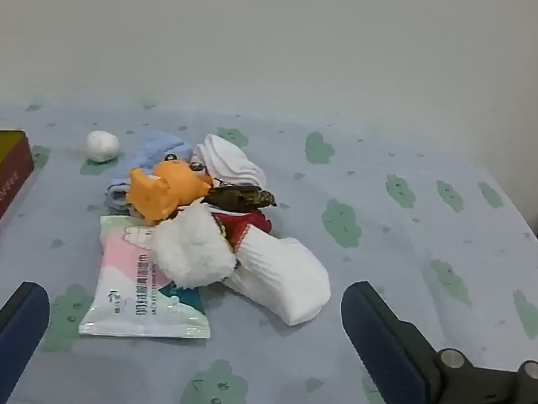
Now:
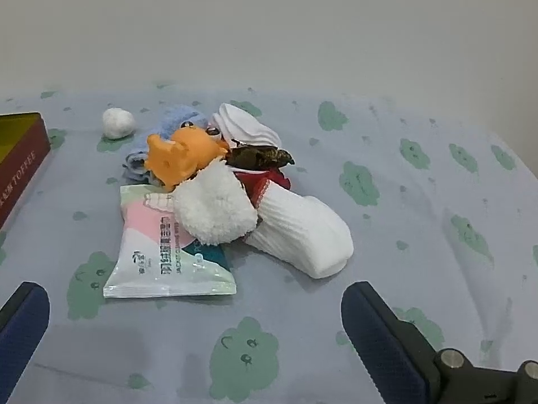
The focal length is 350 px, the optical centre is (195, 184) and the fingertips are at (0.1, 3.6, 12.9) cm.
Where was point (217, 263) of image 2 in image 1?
[192, 306]
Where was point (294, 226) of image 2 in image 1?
[270, 273]
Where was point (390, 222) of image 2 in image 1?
[370, 264]
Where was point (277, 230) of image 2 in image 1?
[254, 275]
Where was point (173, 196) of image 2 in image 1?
[152, 235]
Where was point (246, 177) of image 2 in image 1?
[226, 219]
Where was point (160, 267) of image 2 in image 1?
[136, 308]
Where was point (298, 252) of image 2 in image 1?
[274, 298]
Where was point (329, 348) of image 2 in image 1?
[298, 394]
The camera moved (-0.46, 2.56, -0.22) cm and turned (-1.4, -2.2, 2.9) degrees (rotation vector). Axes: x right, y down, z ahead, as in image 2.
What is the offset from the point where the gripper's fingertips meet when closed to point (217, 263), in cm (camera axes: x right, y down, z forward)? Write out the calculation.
In image 1: (192, 306)
Lens distortion: too large to triangulate
Estimated depth ~ 25.1 cm
Right of the camera = (x - centre x) * depth / focal length = (217 - 195) * 25.1 / 350 = 1.6 cm
Down from the camera = (y - centre y) * depth / focal length = (263 - 184) * 25.1 / 350 = 5.7 cm
From the fingertips = (right, down, depth) - fingertips = (1.6, 5.7, 25.1) - (0.1, 3.6, 12.9) = (1.5, 2.1, 12.2) cm
Between the fingers? no
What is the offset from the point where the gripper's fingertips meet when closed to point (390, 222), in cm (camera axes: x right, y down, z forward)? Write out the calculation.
In image 1: (370, 264)
Lens distortion: too large to triangulate
Estimated depth ~ 30.2 cm
Right of the camera ~ 19.0 cm
Down from the camera ~ 3.7 cm
From the fingertips = (right, down, depth) - fingertips = (19.0, 3.7, 30.2) - (0.1, 3.6, 12.9) = (18.9, 0.1, 17.3) cm
Between the fingers? no
